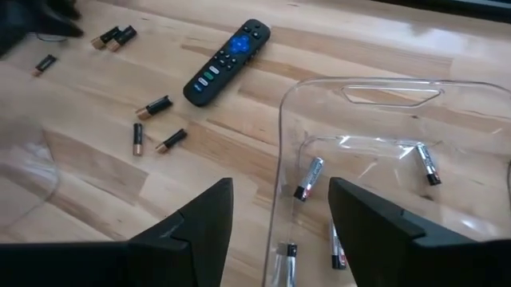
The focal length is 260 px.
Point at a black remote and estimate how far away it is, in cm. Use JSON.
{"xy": [227, 59], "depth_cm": 33.3}
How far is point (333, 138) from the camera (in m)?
0.302
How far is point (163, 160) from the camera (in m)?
0.331
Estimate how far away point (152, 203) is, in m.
0.317
